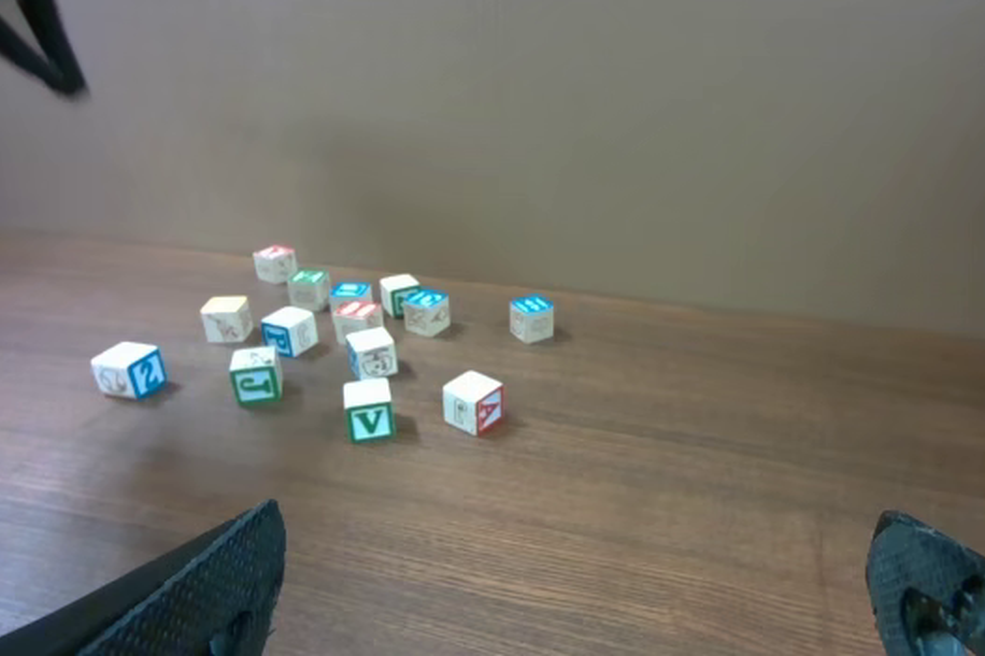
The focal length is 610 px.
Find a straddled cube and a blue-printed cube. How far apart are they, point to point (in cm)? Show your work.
Straddled cube: pixel (256, 376), depth ~ 42.8 cm
Blue-printed cube: pixel (128, 367), depth ~ 42.3 cm
Offset across the image ~ 9.0 cm
Depth offset = 42.8 - 42.3 = 0.5 cm
Straight-line distance = sqrt(offset across the image**2 + depth offset**2) = sqrt(9.0**2 + 0.5**2) = 9.0 cm
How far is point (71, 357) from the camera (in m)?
0.476
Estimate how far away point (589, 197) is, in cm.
58.6
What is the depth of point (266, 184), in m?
0.652
